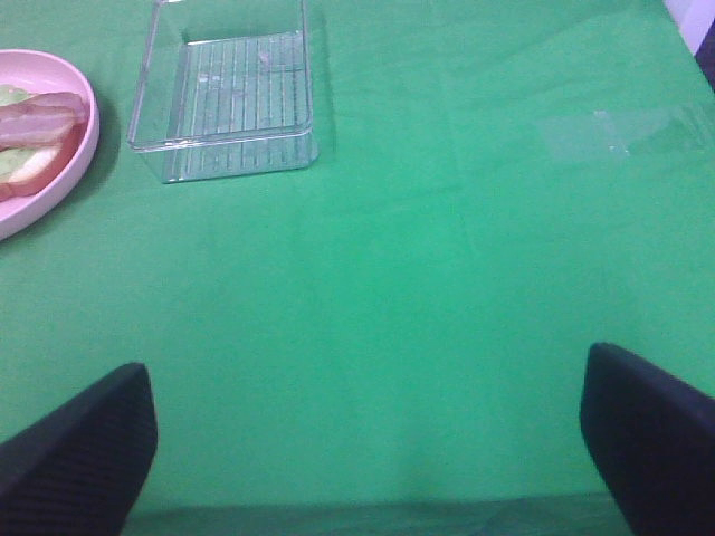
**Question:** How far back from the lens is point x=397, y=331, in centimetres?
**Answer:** about 34.7 centimetres

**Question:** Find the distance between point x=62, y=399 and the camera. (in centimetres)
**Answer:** about 33.8 centimetres

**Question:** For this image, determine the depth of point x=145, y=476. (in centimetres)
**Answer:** about 11.6 centimetres

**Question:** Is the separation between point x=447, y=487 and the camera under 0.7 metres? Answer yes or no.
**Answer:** yes

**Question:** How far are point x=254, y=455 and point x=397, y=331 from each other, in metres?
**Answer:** about 0.110 metres

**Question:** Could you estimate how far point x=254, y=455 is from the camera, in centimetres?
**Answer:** about 31.3 centimetres

